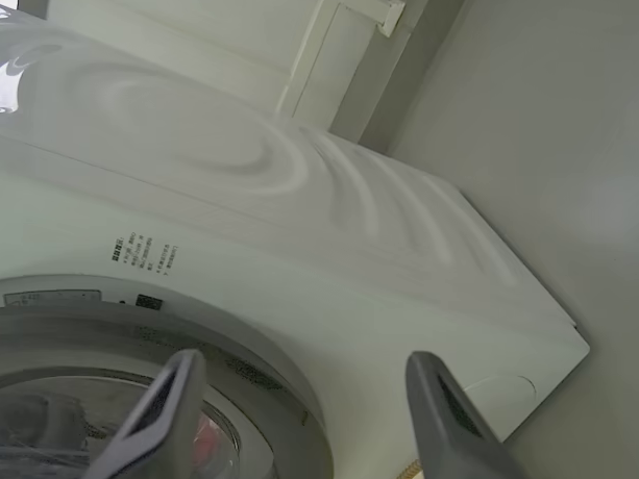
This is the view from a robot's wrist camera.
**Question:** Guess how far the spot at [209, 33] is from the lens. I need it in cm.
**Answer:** 131.6 centimeters, roughly.

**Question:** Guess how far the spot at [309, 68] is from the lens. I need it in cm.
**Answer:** 133.6 centimeters, roughly.

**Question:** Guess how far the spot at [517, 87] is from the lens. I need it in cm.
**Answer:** 90.4 centimeters, roughly.

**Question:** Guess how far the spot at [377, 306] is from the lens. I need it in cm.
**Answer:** 47.5 centimeters, roughly.

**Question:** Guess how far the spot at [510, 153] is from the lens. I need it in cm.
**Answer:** 86.2 centimeters, roughly.

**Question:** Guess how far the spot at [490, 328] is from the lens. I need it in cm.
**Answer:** 51.2 centimeters, roughly.

